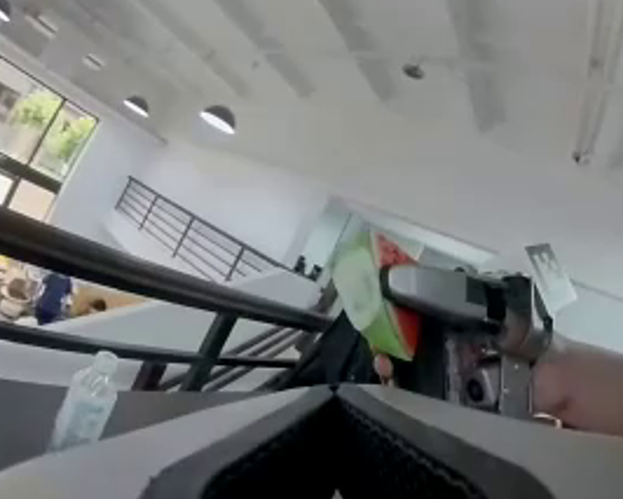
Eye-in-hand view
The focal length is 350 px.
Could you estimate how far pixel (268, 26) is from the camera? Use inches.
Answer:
160.1
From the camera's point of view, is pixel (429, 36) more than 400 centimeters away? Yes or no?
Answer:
no
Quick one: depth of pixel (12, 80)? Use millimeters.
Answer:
4952
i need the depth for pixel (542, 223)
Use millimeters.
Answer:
3225
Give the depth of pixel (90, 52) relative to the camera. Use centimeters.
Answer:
512.4
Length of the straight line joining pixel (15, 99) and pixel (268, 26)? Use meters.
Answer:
4.987
